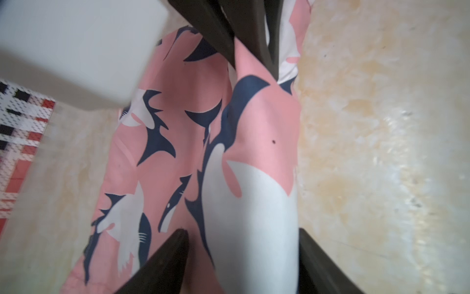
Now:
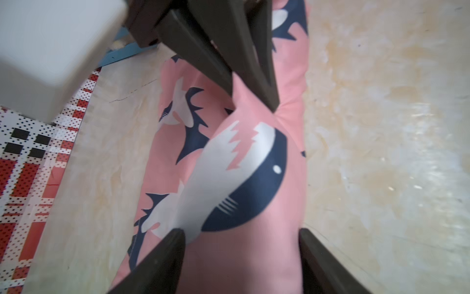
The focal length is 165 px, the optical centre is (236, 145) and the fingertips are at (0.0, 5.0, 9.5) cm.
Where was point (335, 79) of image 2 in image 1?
[301, 87]
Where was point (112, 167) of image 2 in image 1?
[80, 163]
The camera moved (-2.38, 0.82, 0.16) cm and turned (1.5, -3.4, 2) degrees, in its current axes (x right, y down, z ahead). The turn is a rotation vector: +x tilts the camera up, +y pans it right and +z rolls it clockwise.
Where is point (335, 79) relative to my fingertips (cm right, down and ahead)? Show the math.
Match in image 1: (301, 87)
Lens distortion: small
Without the rotation = (301, 87) rotated by (-1.5, 3.4, -2) degrees = (310, 88)
Shift in x = 310 - 335 = -25 px
Pixels from centre = 310 - 236 = 74 px
Depth = (focal length * move right - pixels from centre * move ahead) / shift = (165 * (-2.38) - 74 * 0.16) / (-25) = (-392.7 - 11.84) / (-25) = -404.54 / (-25) = 16.2 cm
Right of the camera ≈ 9.7 cm
Down from the camera ≈ -6.1 cm
Offset = (right, down, depth) - fingertips = (9.7, -6.1, 16.2) - (0.0, 5.0, 9.5) = (9.7, -11.1, 6.7) cm
Would the fingertips close on that exact spot? no
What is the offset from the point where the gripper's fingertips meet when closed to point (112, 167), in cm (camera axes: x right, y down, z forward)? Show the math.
Match in image 1: (80, 163)
Lens distortion: small
Without the rotation = (80, 163) rotated by (-1.5, 3.4, -2) degrees = (98, 171)
Shift in x = 98 - 112 = -14 px
Pixels from centre = 98 - 236 = -138 px
Depth = (focal length * move right - pixels from centre * move ahead) / shift = (165 * (-2.38) - (-138) * 0.16) / (-14) = (-392.7 - (-22.08)) / (-14) = -370.62 / (-14) = 26.5 cm
Right of the camera ≈ -20.0 cm
Down from the camera ≈ 3.4 cm
Offset = (right, down, depth) - fingertips = (-20.0, 3.4, 26.5) - (0.0, 5.0, 9.5) = (-20.0, -1.6, 17.0) cm
Would the fingertips close on that exact spot? no
